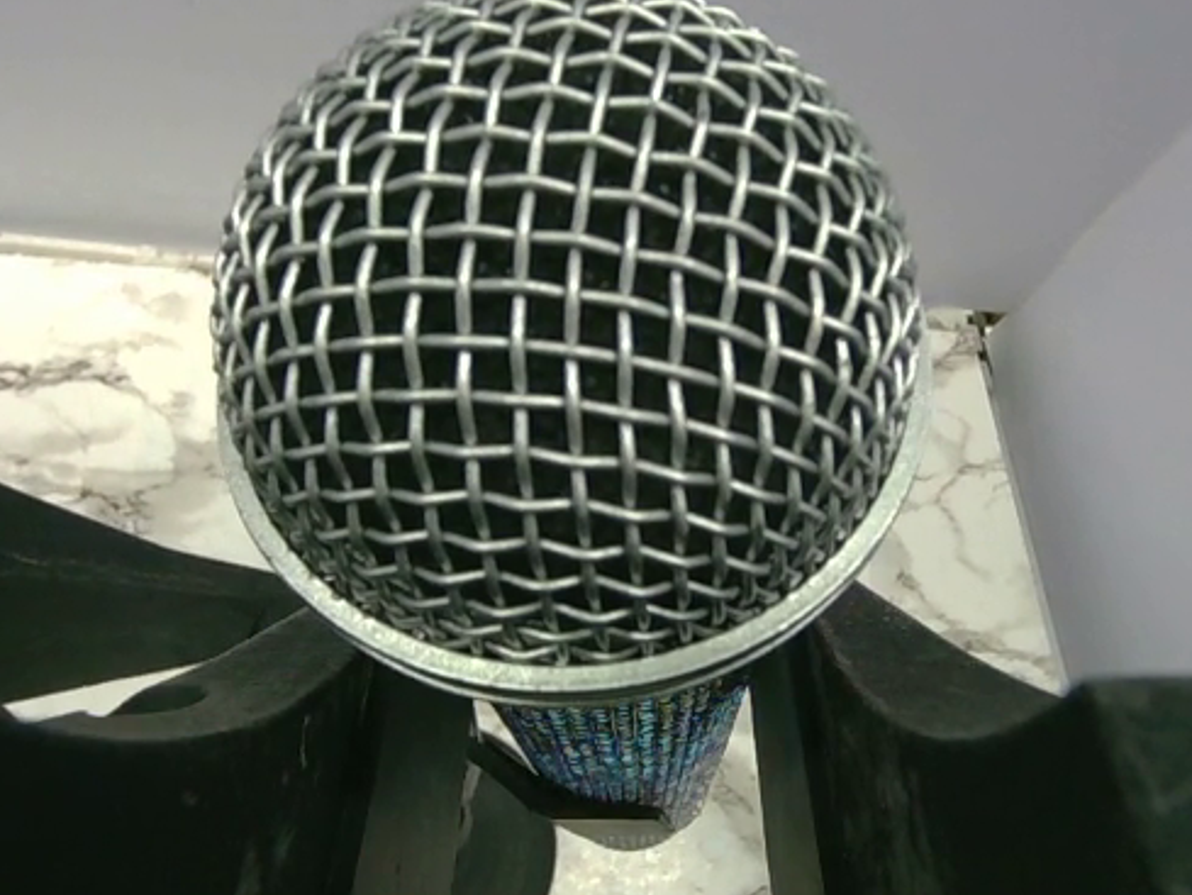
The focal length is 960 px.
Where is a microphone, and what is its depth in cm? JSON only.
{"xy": [569, 313], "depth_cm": 6.8}
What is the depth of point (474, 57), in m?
0.074
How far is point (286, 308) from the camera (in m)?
0.072
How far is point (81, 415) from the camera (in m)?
0.497
